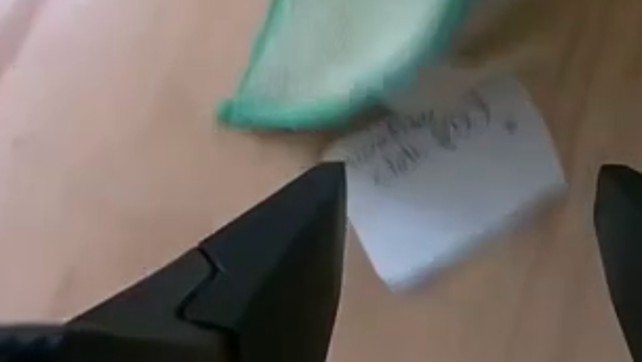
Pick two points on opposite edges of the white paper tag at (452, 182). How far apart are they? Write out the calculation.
Physical span: about 3.3 cm
Opposite edges: (417, 112), (481, 240)
Span in pixels = sqrt((481 - 417)^2 + (240 - 112)^2) = 143 px
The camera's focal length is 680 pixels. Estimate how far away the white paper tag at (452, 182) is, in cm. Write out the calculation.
Depth = focal length * physical span / span in pixels = 680 * 3.3 / 143 = 15.7 cm
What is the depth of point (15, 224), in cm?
16.5
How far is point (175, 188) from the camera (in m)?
0.164
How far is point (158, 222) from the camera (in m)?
0.162
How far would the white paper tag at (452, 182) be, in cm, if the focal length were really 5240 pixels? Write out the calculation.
Depth = focal length * physical span / span in pixels = 5240 * 3.3 / 143 = 120.9 cm
